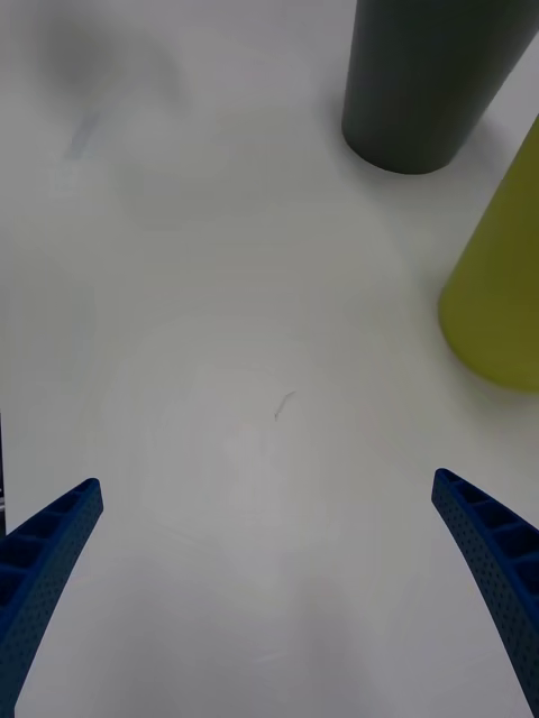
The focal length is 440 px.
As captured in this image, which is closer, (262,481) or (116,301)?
(262,481)

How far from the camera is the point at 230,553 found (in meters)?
0.347

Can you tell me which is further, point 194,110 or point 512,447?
point 194,110

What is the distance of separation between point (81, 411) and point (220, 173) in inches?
12.46

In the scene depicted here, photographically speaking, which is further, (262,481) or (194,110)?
(194,110)

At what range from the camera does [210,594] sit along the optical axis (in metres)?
0.333

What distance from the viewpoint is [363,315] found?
44.8 cm

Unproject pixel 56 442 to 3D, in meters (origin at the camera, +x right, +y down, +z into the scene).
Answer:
(-0.174, 0.067, 0.368)

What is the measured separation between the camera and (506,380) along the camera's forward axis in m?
0.417

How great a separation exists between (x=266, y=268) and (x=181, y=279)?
0.089 metres

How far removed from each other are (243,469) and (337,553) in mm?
102

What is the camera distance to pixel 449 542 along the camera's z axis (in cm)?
36.1

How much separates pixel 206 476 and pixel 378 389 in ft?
0.579

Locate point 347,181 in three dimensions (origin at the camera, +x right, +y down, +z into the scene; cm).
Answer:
(9.8, -21.6, 52.4)

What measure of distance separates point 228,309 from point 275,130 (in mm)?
270

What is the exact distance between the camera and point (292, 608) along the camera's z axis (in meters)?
0.334

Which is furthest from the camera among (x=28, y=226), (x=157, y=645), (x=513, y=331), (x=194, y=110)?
(x=194, y=110)

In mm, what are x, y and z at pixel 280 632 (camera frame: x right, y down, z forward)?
(11, 202, 327)

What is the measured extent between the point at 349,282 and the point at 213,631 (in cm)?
34.1

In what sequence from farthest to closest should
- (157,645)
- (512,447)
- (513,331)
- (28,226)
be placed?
(28,226) → (512,447) → (513,331) → (157,645)

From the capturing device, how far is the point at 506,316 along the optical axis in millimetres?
361

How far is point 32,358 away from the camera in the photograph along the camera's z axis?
1.303 ft

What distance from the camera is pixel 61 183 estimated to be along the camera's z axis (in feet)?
1.607
